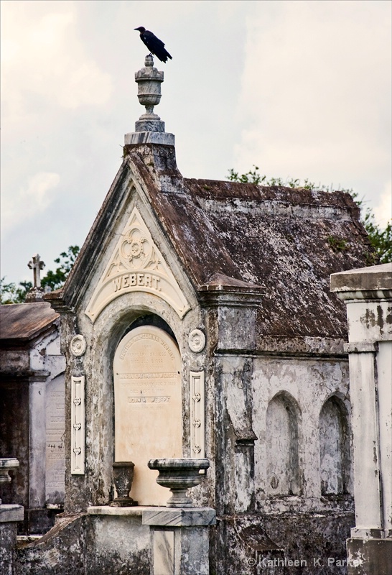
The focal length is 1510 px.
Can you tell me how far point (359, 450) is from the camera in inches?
687

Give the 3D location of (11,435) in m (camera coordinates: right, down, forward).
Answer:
(-3.27, 2.61, 26.64)

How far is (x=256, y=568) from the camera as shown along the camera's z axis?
19.7m

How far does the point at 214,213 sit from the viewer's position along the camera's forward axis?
2194 centimetres

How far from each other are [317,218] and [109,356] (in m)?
4.22

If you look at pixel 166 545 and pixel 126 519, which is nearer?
pixel 166 545

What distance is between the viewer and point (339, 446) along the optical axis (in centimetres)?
2162

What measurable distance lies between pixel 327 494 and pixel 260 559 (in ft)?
6.77

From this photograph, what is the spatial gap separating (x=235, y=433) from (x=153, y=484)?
1.84 meters

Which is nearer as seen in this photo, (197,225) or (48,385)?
(197,225)

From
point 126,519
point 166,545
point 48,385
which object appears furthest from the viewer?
point 48,385

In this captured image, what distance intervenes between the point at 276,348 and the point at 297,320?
0.83 metres

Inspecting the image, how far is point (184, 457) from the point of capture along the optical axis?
792 inches

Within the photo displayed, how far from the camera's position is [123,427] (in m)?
21.6

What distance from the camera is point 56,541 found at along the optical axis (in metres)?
21.4

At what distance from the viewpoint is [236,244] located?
21750 mm

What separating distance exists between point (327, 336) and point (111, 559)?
14.3 feet

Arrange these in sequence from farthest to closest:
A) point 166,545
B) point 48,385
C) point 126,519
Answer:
1. point 48,385
2. point 126,519
3. point 166,545

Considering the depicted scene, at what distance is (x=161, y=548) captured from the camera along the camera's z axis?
17703mm

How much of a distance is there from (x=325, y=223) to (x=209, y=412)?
4.86 metres

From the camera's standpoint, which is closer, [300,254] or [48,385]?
[300,254]

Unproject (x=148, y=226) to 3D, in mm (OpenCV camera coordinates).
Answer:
(-667, -848, 21078)

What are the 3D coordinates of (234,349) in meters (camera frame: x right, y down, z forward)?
(0.51, 0.83, 20.16)
